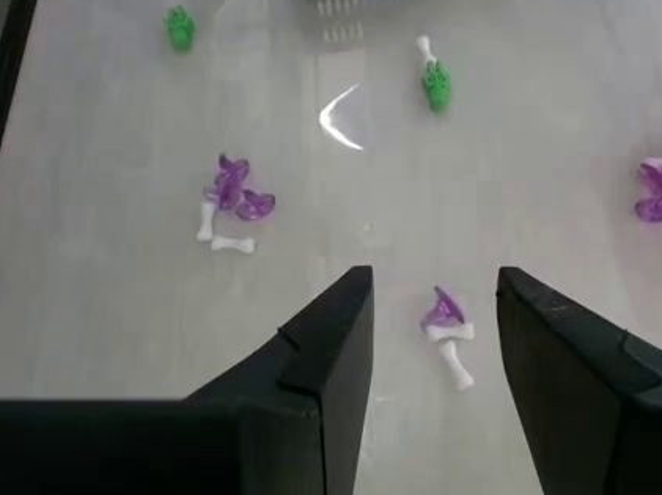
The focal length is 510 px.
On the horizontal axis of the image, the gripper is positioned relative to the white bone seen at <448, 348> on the left.
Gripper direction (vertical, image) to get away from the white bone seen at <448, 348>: up.
